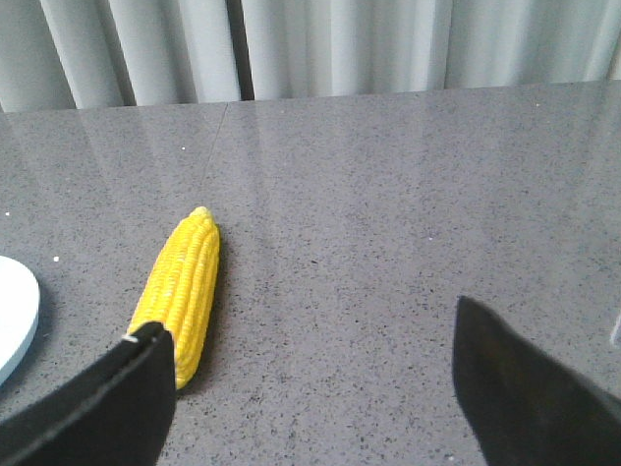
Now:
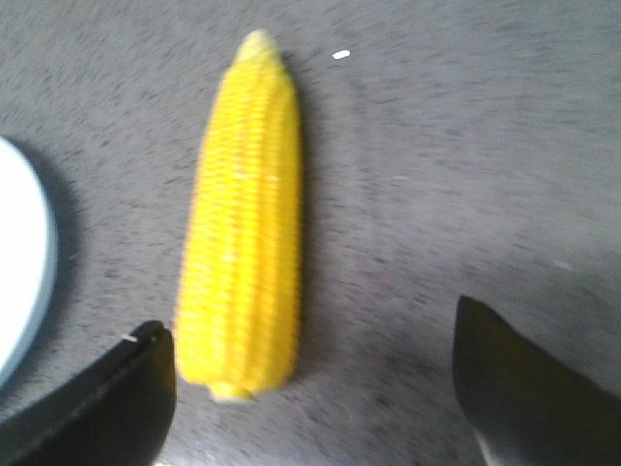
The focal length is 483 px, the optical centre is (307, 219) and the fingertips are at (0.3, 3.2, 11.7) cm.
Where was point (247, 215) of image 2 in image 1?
[182, 277]
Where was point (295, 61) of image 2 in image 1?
[222, 228]
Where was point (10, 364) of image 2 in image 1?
out of view
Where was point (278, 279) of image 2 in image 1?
[196, 311]
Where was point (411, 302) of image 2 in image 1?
[279, 345]
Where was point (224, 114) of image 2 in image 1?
[176, 236]
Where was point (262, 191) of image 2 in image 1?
[194, 268]
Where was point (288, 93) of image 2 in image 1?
[216, 233]
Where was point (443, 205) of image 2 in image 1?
[304, 296]
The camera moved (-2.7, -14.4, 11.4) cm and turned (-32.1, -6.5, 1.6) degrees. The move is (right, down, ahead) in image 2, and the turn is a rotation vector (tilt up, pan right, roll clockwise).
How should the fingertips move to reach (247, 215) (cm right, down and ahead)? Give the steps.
Same point in image 1: (182, 277)
Lens distortion: small
With the camera's turn undone = (182, 277) rotated by (32.1, 6.5, -1.6) degrees = (229, -4)
Parallax in y = -4 - 215 = -219 px
Pixels from centre = -4 - 219 = -223 px
Depth = (focal length × move down - pixels from centre × move ahead) / parallax = (483 × (-14.4) - (-223) × 11.4) / (-219) = (-6955.2 - (-2542.2)) / (-219) = -4413 / (-219) = 20.2 cm
Right of the camera = (x - centre x) × depth / focal length = (247 - 307) × 20.2 / 483 = -2.5 cm
Down from the camera = (y - centre y) × depth / focal length = (215 - 219) × 20.2 / 483 = -0.2 cm
Offset = (right, down, depth) - fingertips = (-2.5, -0.2, 20.2) - (0.3, 3.2, 11.7) = (-2.8, -3.4, 8.5) cm
Between the fingers? no
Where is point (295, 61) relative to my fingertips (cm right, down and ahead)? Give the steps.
Same point in image 1: (222, 228)
Lens distortion: small
With the camera's turn undone = (222, 228) rotated by (32.1, 6.5, -1.6) degrees = (266, -67)
Parallax in y = -67 - 61 = -128 px
Pixels from centre = -67 - 219 = -286 px
Depth = (focal length × move down - pixels from centre × move ahead) / parallax = (483 × (-14.4) - (-286) × 11.4) / (-128) = (-6955.2 - (-3260.4)) / (-128) = -3694.8 / (-128) = 28.9 cm
Right of the camera = (x - centre x) × depth / focal length = (295 - 307) × 28.9 / 483 = -0.7 cm
Down from the camera = (y - centre y) × depth / focal length = (61 - 219) × 28.9 / 483 = -9.5 cm
Offset = (right, down, depth) - fingertips = (-0.7, -9.5, 28.9) - (0.3, 3.2, 11.7) = (-1.0, -12.7, 17.2) cm
Between the fingers? no
